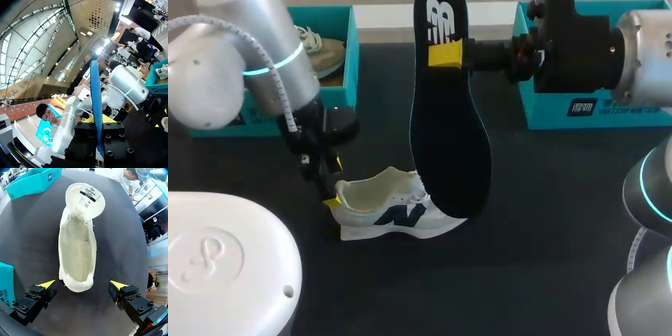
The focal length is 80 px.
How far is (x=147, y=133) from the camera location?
0.320 metres

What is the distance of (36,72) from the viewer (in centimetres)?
466.7

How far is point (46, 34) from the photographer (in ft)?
11.791

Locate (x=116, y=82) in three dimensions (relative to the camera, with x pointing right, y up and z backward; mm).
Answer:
(133, 6, -289)

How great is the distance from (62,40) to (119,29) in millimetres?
4520

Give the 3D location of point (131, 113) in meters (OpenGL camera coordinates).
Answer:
(0.544, -0.349, -0.711)

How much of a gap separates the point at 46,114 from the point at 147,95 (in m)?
0.908

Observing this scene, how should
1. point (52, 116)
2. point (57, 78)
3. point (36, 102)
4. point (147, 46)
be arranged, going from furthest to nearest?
point (57, 78) → point (36, 102) → point (147, 46) → point (52, 116)

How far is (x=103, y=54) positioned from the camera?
6.036 meters

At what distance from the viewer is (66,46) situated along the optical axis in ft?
17.833

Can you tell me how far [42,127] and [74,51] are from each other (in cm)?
624.3

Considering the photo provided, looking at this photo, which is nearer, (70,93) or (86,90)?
(86,90)

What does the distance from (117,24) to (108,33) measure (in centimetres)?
124.8

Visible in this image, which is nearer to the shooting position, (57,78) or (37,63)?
(37,63)

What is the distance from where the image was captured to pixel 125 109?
1.354 metres

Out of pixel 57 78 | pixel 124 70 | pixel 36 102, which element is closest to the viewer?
pixel 124 70

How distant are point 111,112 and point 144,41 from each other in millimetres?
2801

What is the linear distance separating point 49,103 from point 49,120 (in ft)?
13.321

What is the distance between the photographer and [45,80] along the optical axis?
5.504m

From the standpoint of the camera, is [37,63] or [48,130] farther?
[37,63]

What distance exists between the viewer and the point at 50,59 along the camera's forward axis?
505.9 centimetres

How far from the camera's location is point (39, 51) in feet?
13.153

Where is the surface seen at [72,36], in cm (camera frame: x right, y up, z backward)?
(-111.3, 371.5, -515.9)
